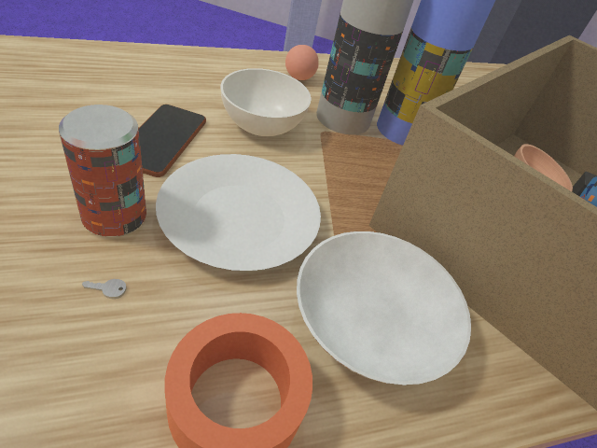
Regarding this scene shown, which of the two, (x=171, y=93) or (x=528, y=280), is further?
(x=171, y=93)

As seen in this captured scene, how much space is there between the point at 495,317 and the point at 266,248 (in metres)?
0.254

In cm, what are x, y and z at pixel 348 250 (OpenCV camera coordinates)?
(5.4, 2.9, 47.3)

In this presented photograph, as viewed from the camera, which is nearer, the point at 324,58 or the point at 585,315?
the point at 585,315

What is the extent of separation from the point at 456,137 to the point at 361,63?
23.5cm

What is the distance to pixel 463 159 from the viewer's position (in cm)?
41.5

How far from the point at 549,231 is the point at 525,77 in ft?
0.980

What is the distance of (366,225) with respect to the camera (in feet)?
1.783

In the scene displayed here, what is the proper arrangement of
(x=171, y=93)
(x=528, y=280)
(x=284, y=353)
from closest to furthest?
(x=284, y=353)
(x=528, y=280)
(x=171, y=93)

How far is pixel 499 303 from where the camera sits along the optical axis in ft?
1.488

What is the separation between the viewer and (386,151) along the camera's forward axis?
66.1 centimetres

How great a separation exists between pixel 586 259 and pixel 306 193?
292mm

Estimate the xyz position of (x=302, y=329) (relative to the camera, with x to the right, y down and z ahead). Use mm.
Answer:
(4, 102, 428)

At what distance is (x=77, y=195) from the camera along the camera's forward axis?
42.5 cm

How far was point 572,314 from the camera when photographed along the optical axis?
401 millimetres

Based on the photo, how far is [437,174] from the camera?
0.442 m

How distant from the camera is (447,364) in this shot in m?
0.387
